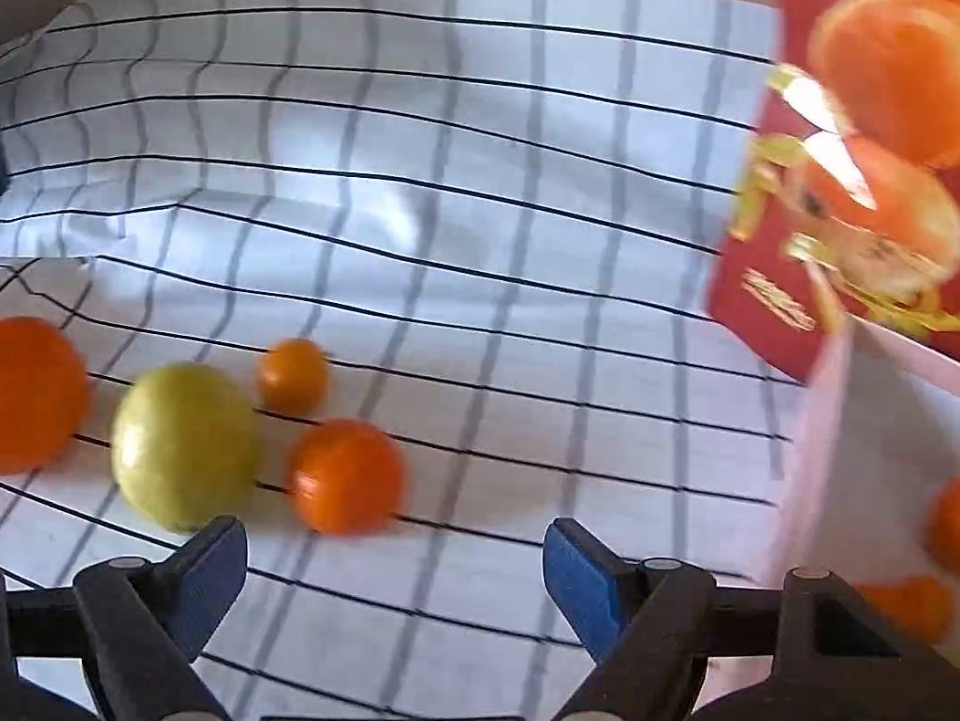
Question: Tell me which of the white checked cloth and the green fruit seen at [184, 431] is more distant from the lens.
Answer: The white checked cloth.

Question: depth of the small orange seen at [346, 468]
Answer: 0.245 m.

Question: How much is the width of the small orange seen at [346, 468]?
Answer: 0.043 m.

